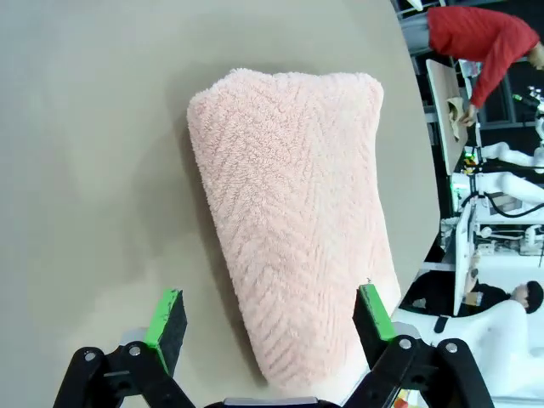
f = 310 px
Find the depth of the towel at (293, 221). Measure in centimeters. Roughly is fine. 19 centimeters.
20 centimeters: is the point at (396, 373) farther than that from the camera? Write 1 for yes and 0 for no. 0
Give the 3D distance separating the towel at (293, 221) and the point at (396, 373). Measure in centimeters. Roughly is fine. 12 centimeters.
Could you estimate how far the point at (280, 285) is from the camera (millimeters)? 190 millimeters.
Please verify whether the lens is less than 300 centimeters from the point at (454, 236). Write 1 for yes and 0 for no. 1
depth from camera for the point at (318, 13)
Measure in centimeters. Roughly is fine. 34 centimeters.
